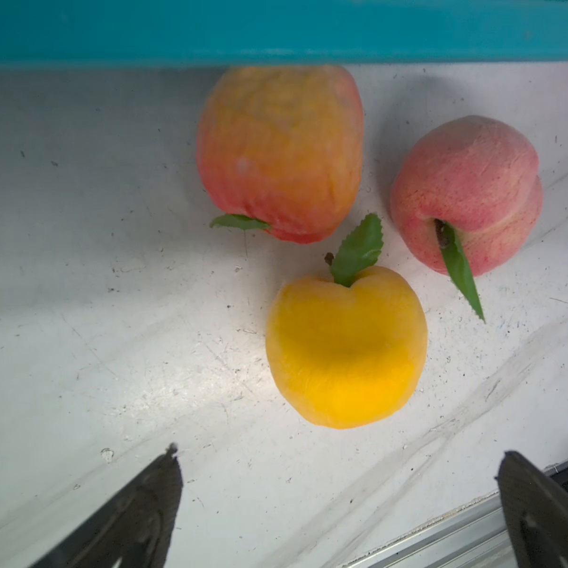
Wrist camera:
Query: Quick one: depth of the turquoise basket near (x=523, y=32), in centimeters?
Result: 7.9cm.
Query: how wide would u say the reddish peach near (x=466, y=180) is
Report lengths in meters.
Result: 0.065m.
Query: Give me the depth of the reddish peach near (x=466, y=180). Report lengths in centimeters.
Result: 13.5cm.
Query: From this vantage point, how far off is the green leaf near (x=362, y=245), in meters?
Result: 0.143m.
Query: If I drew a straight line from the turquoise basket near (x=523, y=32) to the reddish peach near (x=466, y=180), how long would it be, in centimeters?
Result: 6.0cm.
